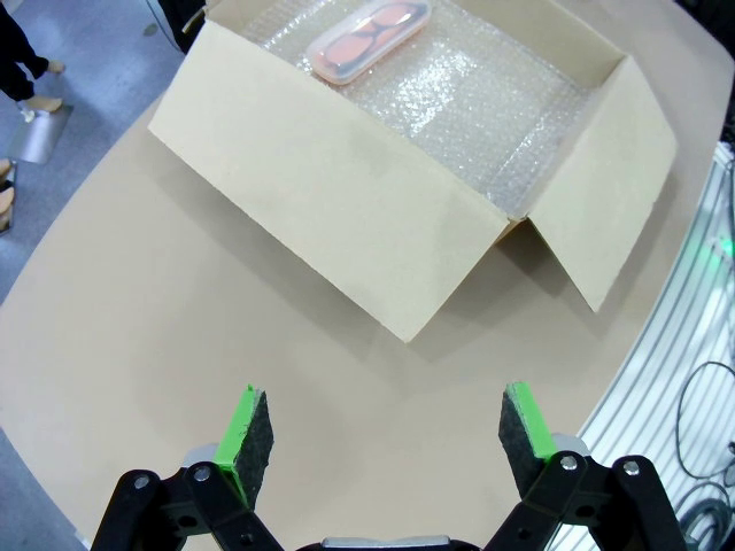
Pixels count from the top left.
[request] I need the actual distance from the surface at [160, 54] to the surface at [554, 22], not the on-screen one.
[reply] 154.1 cm
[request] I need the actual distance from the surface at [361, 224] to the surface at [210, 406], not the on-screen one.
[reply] 22.3 cm
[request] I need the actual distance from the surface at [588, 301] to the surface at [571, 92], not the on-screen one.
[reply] 26.1 cm
